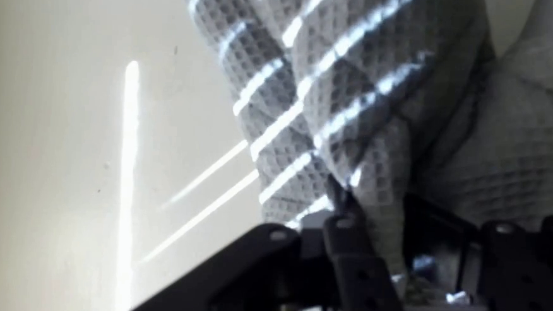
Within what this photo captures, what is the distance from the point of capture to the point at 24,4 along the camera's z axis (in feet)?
0.891

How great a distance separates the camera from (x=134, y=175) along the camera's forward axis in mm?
257

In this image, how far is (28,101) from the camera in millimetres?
275

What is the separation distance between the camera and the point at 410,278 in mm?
131

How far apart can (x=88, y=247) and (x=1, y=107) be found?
101mm

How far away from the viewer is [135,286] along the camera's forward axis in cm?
26.1

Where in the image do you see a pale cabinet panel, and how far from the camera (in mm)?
(53, 146), 272 mm

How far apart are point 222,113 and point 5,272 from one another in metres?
0.177

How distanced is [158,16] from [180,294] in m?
0.188

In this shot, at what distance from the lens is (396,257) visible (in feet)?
0.435

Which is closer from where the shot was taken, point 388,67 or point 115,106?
point 388,67

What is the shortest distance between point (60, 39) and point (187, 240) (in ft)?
0.449

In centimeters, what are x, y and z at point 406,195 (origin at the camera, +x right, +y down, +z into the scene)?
(4.1, 1.3, 14.7)

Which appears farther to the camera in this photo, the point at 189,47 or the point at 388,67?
the point at 189,47

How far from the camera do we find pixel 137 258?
0.260m

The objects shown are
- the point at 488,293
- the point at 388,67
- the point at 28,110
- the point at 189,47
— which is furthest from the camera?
the point at 28,110

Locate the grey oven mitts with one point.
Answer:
[368, 6]

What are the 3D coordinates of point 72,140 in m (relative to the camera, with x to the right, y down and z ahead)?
(-0.117, -0.009, 0.267)

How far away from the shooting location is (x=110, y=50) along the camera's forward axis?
0.257m
